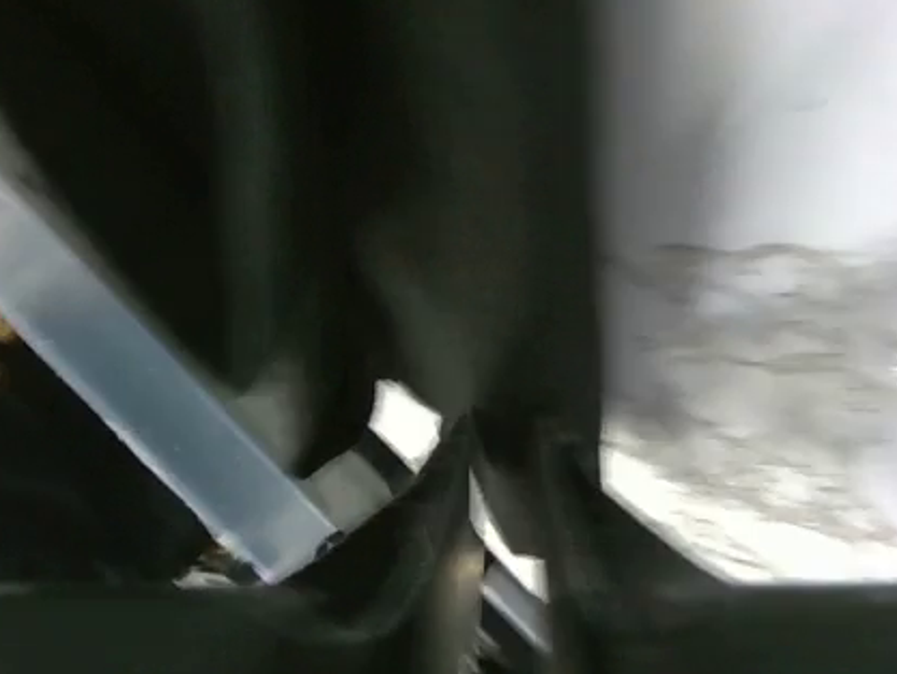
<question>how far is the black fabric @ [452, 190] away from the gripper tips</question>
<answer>about 0.046 m</answer>
